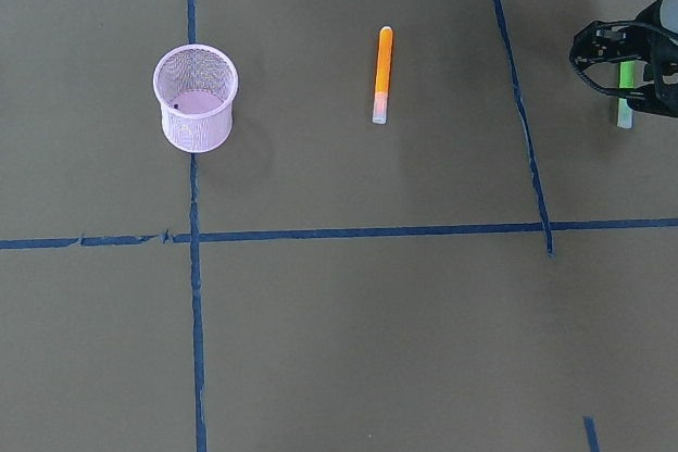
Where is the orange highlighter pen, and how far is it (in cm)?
(384, 75), 92.1 cm
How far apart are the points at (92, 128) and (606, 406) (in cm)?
63.6
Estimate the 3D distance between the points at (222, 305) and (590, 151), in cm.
47.7
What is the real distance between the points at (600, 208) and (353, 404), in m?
0.374
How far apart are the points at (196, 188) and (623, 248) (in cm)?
49.0
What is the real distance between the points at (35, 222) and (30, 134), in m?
0.110
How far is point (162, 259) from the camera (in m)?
0.820
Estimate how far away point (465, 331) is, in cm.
80.6
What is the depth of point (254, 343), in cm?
78.8
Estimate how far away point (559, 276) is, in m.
0.838
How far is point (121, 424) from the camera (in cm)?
75.2
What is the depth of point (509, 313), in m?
0.816
